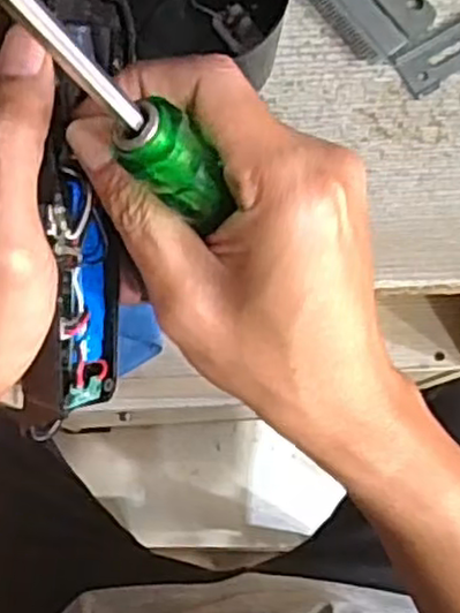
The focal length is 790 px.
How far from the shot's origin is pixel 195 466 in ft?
3.824

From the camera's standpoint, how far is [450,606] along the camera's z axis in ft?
1.053

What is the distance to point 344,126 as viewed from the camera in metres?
0.332

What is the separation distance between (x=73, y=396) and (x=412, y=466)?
12.7cm

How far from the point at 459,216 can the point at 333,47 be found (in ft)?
0.280

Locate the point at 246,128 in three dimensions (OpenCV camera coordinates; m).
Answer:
(0.004, -0.051, 0.238)

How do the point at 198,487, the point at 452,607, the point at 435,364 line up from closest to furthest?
the point at 452,607 < the point at 435,364 < the point at 198,487

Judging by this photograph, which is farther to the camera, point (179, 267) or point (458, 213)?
point (458, 213)

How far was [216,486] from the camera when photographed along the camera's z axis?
1164 mm

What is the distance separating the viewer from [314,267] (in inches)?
9.57

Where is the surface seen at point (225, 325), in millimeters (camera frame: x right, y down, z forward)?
(-2, 6, 256)

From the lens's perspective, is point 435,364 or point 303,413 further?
point 435,364

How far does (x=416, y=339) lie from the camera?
1.949ft

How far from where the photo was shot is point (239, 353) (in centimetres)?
26.0

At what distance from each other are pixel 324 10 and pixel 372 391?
160 millimetres

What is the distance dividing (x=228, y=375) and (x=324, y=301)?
1.64 inches

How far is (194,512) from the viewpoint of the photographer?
1152 mm

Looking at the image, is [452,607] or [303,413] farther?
[452,607]

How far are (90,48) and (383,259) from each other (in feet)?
0.448

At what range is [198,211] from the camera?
25.3cm

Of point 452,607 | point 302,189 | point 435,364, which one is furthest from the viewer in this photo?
point 435,364

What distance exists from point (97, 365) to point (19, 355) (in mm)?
51

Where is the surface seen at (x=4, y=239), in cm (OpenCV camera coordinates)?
(-6.7, -2.0, 23.3)
